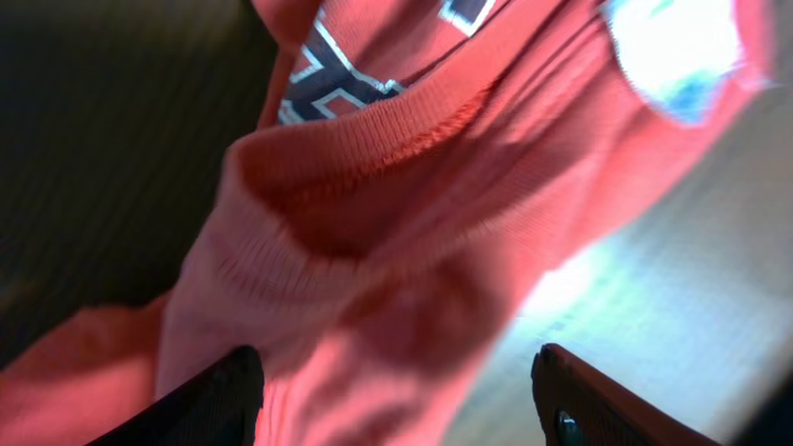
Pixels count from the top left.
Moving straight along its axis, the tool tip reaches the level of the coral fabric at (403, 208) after 45 millimetres.
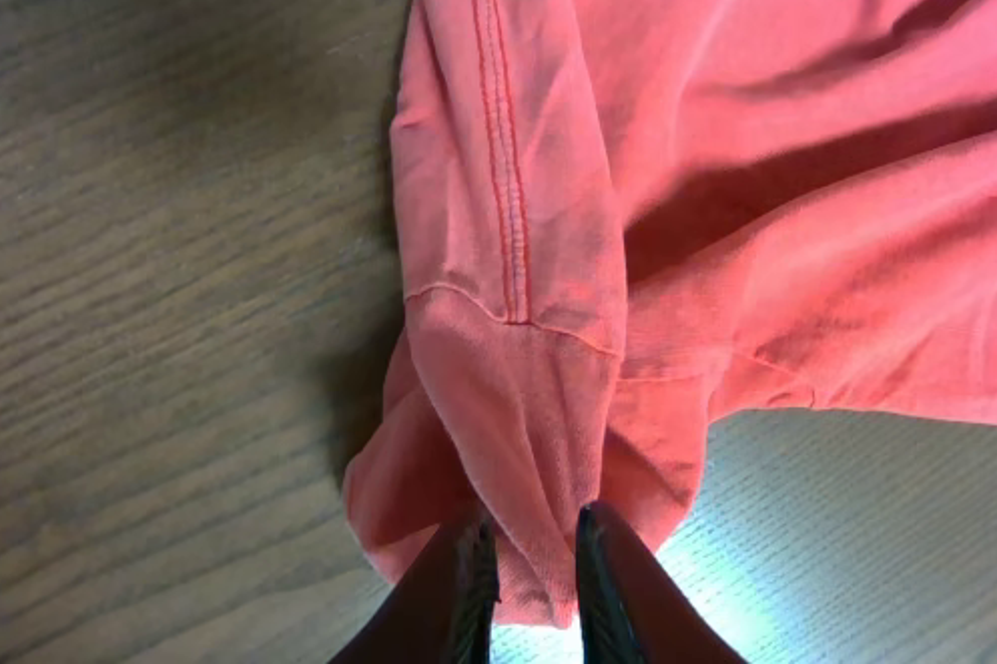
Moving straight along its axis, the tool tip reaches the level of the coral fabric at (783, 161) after 162 millimetres.
